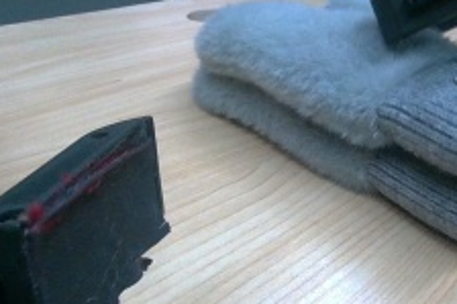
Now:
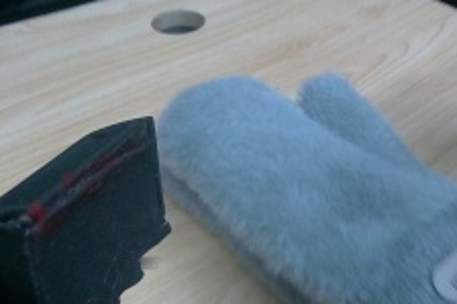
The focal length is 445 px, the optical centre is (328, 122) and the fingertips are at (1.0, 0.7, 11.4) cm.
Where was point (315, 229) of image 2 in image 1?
[345, 68]
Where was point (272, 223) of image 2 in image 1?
[306, 65]
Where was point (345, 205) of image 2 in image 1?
[373, 51]
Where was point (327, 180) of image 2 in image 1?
[356, 33]
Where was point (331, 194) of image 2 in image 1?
[359, 43]
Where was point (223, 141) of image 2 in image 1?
[258, 22]
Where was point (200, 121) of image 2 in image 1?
[239, 17]
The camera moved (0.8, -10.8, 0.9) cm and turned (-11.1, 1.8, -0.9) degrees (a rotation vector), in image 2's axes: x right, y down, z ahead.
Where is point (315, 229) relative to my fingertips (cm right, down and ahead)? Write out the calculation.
Same point in image 1: (345, 68)
Lens distortion: small
With the camera's turn undone = (345, 68) rotated by (11.1, -1.8, 0.9) degrees = (333, -22)
Parallax in y = -22 - 229 = -251 px
Pixels from centre = -22 - 122 = -144 px
Depth = (focal length · move down - pixels from centre · move ahead) / parallax = (445 · (-10.8) - (-144) · 0.9) / (-251) = (-4806 - (-129.6)) / (-251) = -4676.4 / (-251) = 18.6 cm
Right of the camera = (x - centre x) · depth / focal length = (315 - 328) · 18.6 / 445 = -0.5 cm
Down from the camera = (y - centre y) · depth / focal length = (229 - 122) · 18.6 / 445 = 4.5 cm
Offset = (right, down, depth) - fingertips = (-0.5, 4.5, 18.6) - (1.0, 0.7, 11.4) = (-1.5, 3.8, 7.2) cm
Between the fingers? no
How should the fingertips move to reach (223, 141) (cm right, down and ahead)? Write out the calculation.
Same point in image 1: (258, 22)
Lens distortion: small
With the camera's turn undone = (258, 22) rotated by (11.1, -1.8, 0.9) degrees = (241, -76)
Parallax in y = -76 - 141 = -217 px
Pixels from centre = -76 - 122 = -198 px
Depth = (focal length · move down - pixels from centre · move ahead) / parallax = (445 · (-10.8) - (-198) · 0.9) / (-217) = (-4806 - (-178.2)) / (-217) = -4627.8 / (-217) = 21.3 cm
Right of the camera = (x - centre x) · depth / focal length = (223 - 328) · 21.3 / 445 = -5.0 cm
Down from the camera = (y - centre y) · depth / focal length = (141 - 122) · 21.3 / 445 = 0.9 cm
Offset = (right, down, depth) - fingertips = (-5.0, 0.9, 21.3) - (1.0, 0.7, 11.4) = (-6.0, 0.2, 9.9) cm
Between the fingers? no
